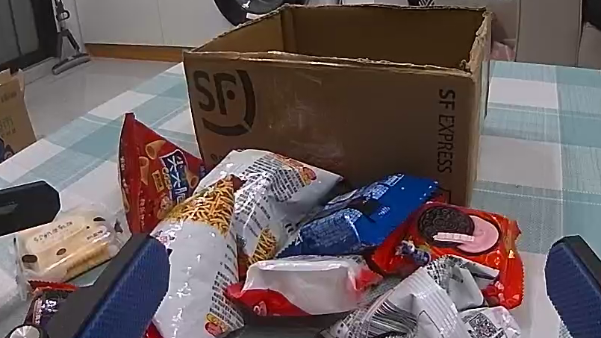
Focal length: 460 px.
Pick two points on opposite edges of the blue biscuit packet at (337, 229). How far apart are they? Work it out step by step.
Actual span ≈ 9.5 cm
Edges: (281, 253), (437, 188)
Span in pixels = √((437 − 281)² + (253 − 188)²) = 169 px
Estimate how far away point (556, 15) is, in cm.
118.5
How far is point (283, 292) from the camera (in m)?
0.186
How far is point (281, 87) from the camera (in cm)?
28.0
